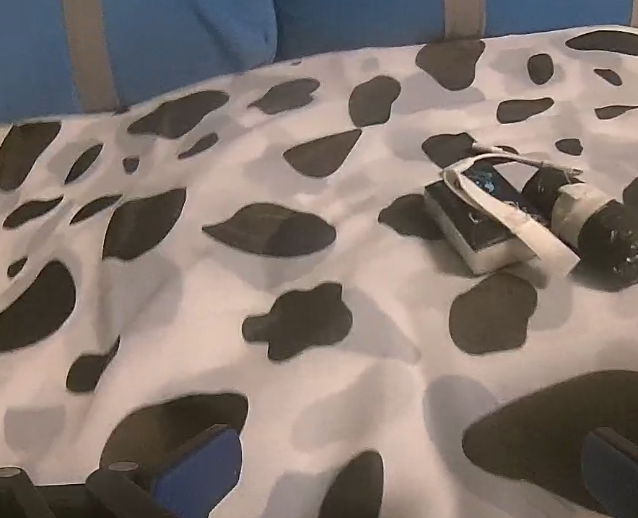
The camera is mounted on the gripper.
- Which is the more distant of pixel (219,311) and pixel (123,37)? Reply in plain English.
- In this photo, of pixel (219,311) and pixel (123,37), the more distant one is pixel (123,37).
- How far are pixel (396,428) and pixel (123,37) from each other? Reply in plain English.
- The distance of pixel (396,428) from pixel (123,37) is about 46.6 cm.
- Estimate the real-world distance between pixel (262,199) and pixel (5,514). Reply in plain English.
- A straight line from pixel (262,199) to pixel (5,514) would be 30.1 cm long.
- How far does the camera sit from pixel (289,457)? Reply in plain English.
- The distance between the lens and pixel (289,457) is 22.4 cm.
- So how far away from us is pixel (5,514) in this picture? Reply in plain English.
- Pixel (5,514) sits 7.7 cm from the camera.
- How far does pixel (218,26) lie from the point of view of this shot? Reply in plain English.
- The scene depth at pixel (218,26) is 49.9 cm.
- Report the depth value at pixel (396,428). Reply in plain English.
- The depth of pixel (396,428) is 22.5 cm.
